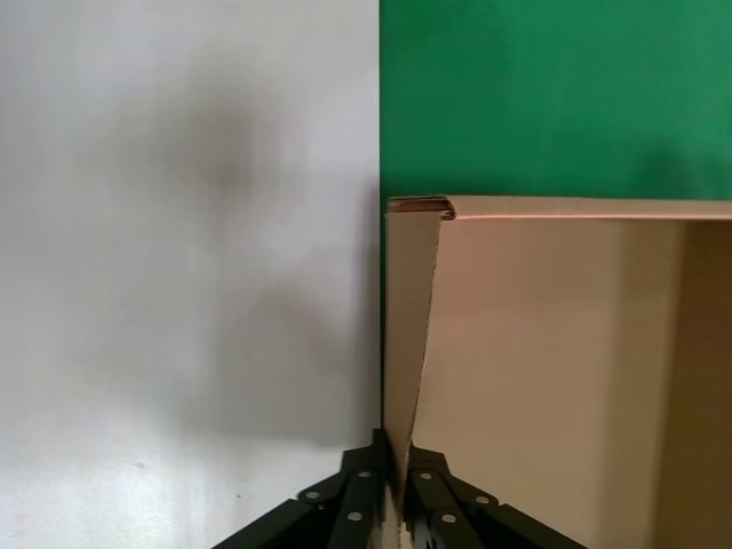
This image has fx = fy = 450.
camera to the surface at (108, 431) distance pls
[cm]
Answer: approx. 16.8 cm
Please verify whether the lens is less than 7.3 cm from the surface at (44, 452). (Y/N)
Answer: N
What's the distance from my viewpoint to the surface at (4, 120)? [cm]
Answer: approx. 14.9 cm
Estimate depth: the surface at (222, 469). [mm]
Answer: approx. 181 mm
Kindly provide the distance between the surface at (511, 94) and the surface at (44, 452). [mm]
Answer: approx. 260 mm
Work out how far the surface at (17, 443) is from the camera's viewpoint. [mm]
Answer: approx. 161 mm
